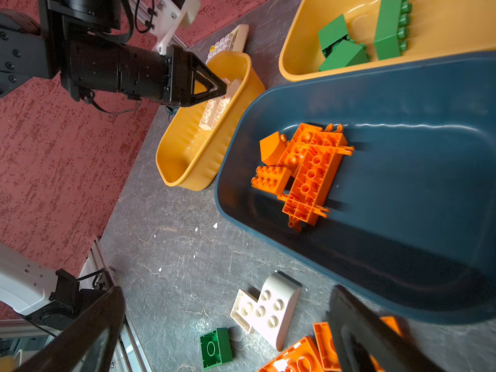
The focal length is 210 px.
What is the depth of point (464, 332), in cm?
14.1
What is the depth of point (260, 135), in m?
0.298
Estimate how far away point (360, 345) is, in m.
0.075
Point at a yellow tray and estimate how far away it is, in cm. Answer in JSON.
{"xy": [453, 26], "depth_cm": 20.1}
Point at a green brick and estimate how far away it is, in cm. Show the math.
Location: (217, 354)
Endpoints: (201, 351), (230, 345)
Span in pixels = √((230 − 201)² + (351 − 345)²) = 30 px
True span ≈ 3.8 cm
Depth = focal length × true span ÷ span in pixels = 210 × 3.8 ÷ 30 = 26.6 cm
